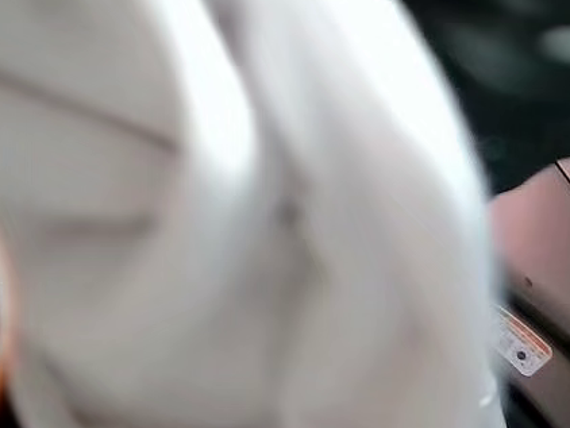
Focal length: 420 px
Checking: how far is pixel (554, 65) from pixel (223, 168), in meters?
0.054 m
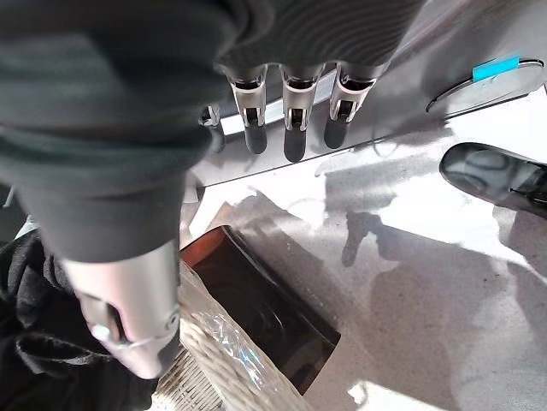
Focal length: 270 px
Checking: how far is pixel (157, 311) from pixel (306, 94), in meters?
0.116 m
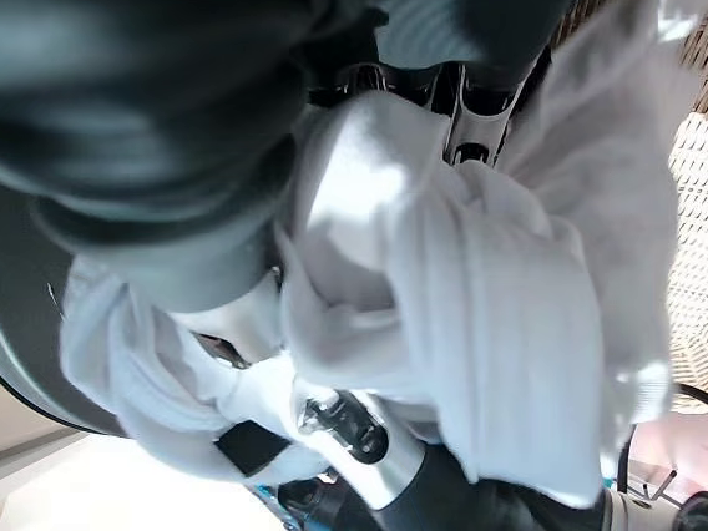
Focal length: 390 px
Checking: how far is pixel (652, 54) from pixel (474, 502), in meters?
0.218 m
